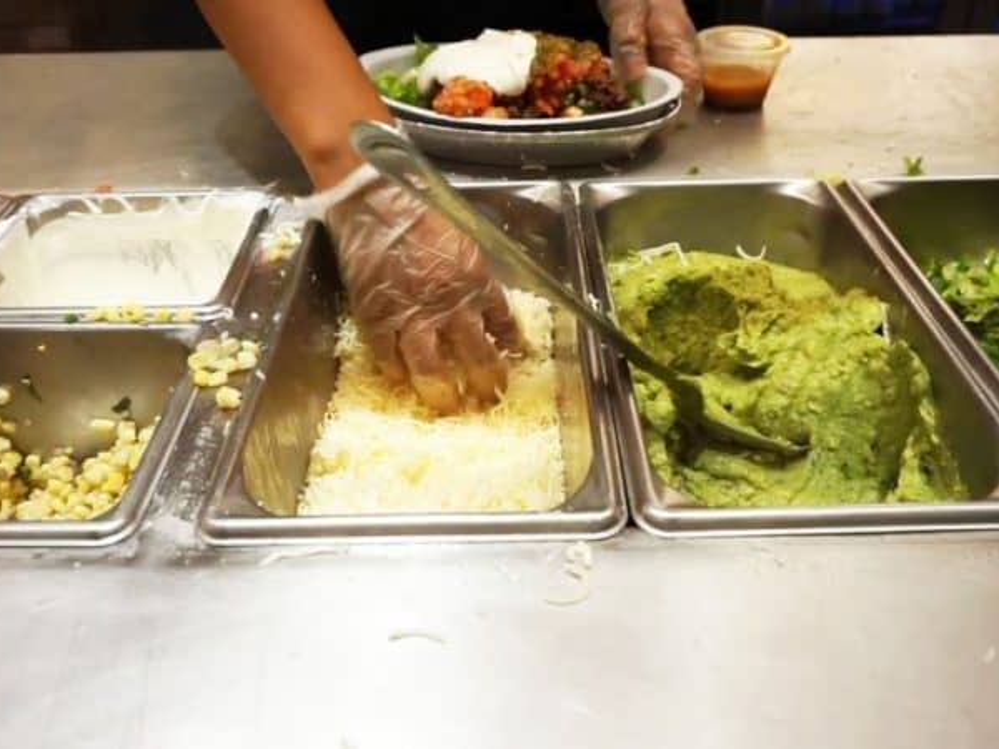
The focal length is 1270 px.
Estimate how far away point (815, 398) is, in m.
0.62
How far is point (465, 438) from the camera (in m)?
0.66
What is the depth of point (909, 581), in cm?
50.3
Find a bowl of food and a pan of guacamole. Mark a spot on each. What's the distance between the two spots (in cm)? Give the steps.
Bowl of food: at (516, 84), depth ≈ 84.3 cm
Pan of guacamole: at (781, 385), depth ≈ 63.5 cm
Offset across the image ≈ 23.6 cm
Depth offset = 84.3 - 63.5 = 20.8 cm
Distance = √(offset across the image² + depth offset²) = √(23.6² + 20.8²) = 31.5 cm
